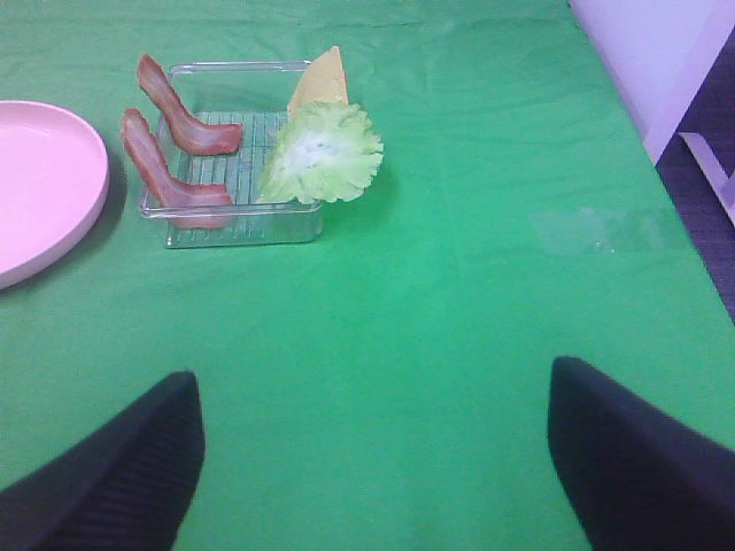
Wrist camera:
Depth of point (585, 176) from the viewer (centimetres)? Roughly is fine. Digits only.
52
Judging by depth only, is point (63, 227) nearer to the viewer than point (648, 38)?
yes
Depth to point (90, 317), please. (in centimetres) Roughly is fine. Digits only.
41
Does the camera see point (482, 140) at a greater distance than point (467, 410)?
yes
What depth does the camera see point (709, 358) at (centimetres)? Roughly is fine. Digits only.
40
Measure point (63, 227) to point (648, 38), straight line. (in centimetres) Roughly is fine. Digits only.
57
